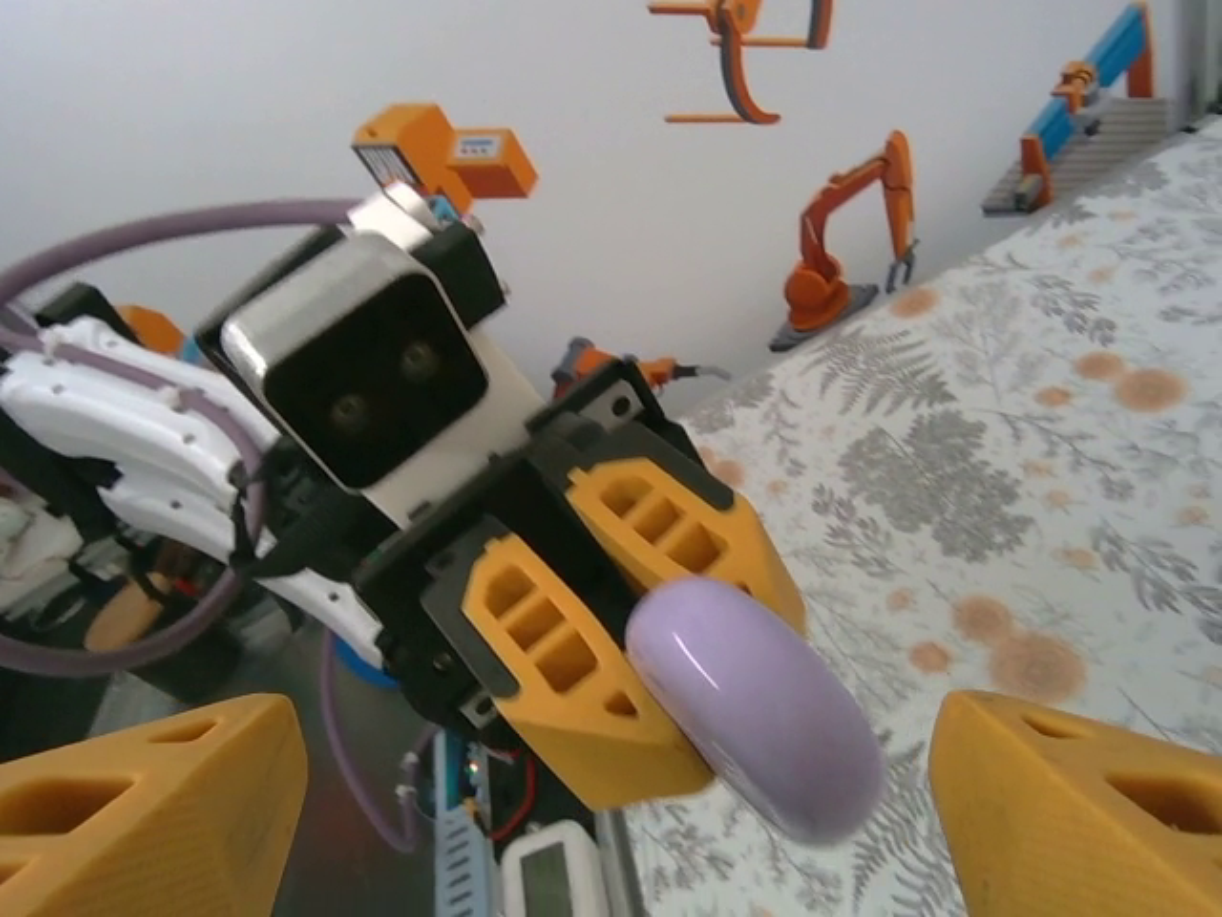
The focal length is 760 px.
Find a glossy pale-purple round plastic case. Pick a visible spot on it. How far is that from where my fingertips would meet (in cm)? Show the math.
Where the fingertips would meet: pixel (617, 731), depth ≈ 9.4 cm
Glossy pale-purple round plastic case: pixel (745, 686), depth ≈ 11.3 cm
Forward = object depth − fingertip depth = 11.3 − 9.4 = 1.9 cm
Right of the fingertips ≈ 1.9 cm
Down from the fingertips ≈ 0.1 cm
Straight-line distance = √(forward² + right² + down²) = √(1.9² + 1.9² + 0.1²) = 2.7 cm
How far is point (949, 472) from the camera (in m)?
0.530
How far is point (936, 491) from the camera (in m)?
0.526
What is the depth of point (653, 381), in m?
0.784
